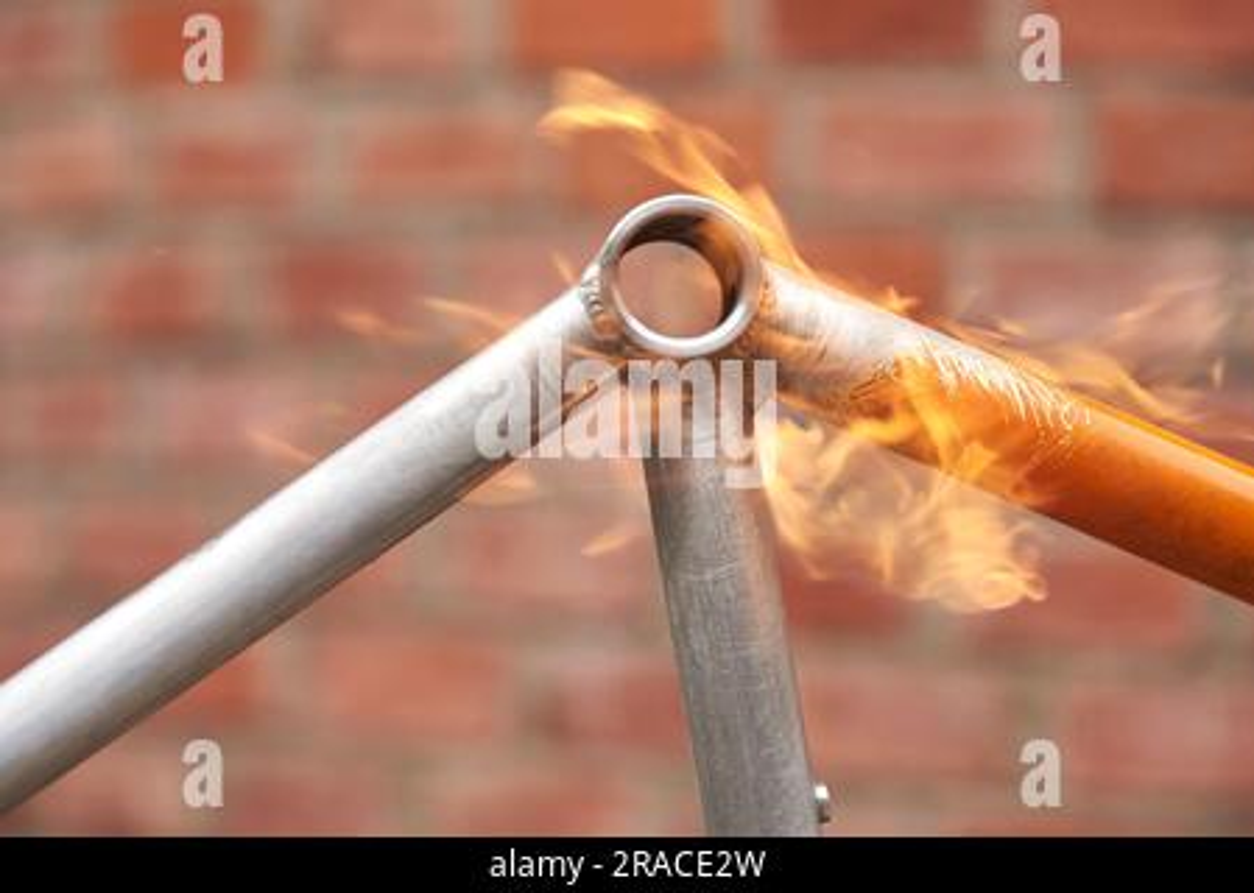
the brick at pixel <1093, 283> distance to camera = 2.21 meters
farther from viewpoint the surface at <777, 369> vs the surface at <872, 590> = The surface at <872, 590>
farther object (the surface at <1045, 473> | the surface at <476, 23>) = The surface at <476, 23>
